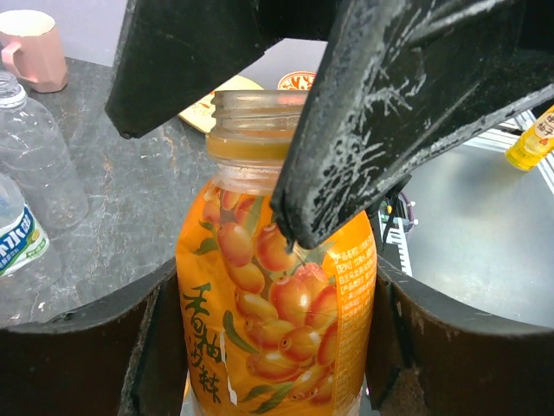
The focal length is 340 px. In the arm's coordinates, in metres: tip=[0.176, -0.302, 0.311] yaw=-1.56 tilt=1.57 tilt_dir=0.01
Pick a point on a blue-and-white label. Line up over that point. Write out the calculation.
Blue-and-white label: pixel (23, 240)
Where the gripper would land: (237, 394)
Offset right in the image ≈ -0.224 m
Offset up in the image ≈ 0.105 m
Image right, in the arm's axes = (cos(yaw), sin(yaw)) = (cos(-1.56), sin(-1.56)) = (0.011, -1.000)
Image up, in the arm's axes = (-sin(yaw), cos(yaw)) = (1.000, 0.011)
Move = offset right × image right + offset up × image up = -0.224 × (0.011, -1.000) + 0.105 × (1.000, 0.011) = (0.103, 0.225) m
Goal = tip + move = (0.176, -0.302) + (0.103, 0.225) = (0.279, -0.077) m
Distance to move = √(0.103² + 0.225²) = 0.247 m
Already lined up (within 0.02 m)? 0.247 ≥ 0.02, so no
